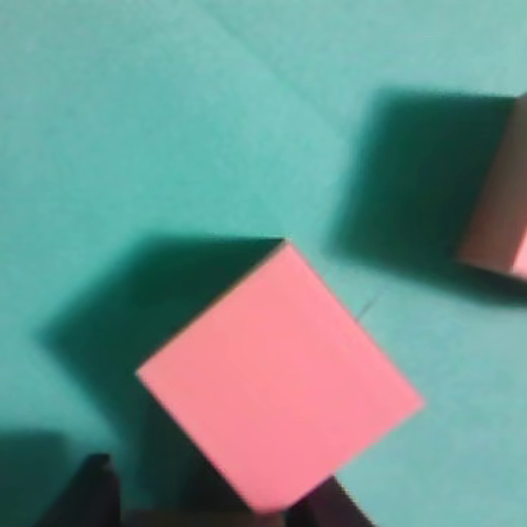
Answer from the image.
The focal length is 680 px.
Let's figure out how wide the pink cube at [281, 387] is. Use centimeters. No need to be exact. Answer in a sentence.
The pink cube at [281, 387] measures 3 centimetres across.
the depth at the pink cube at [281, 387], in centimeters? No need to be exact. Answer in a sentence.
Along the camera's viewing axis, the pink cube at [281, 387] is 10 centimetres out.
